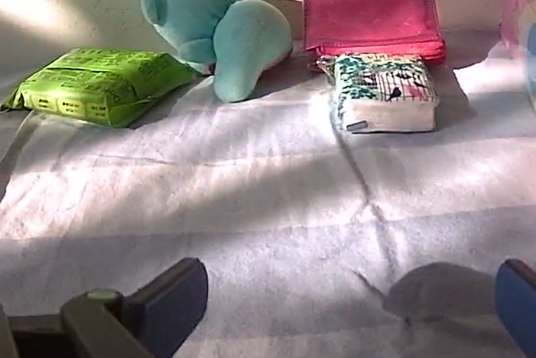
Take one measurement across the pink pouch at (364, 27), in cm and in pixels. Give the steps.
True size ≈ 9.6 cm
Edges: (304, 29), (438, 25)
Size in the image = √((438 - 304)² + (29 - 25)²) = 134 px
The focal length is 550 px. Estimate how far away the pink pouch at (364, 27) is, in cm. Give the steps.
Depth = focal length × true size / size in the image = 550 × 9.6 / 134 = 39.4 cm
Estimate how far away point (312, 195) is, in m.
0.270
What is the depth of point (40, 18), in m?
0.423
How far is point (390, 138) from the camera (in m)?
0.313
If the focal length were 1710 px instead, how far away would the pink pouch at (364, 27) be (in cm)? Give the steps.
Depth = focal length × true size / size in the image = 1710 × 9.6 / 134 = 122.5 cm
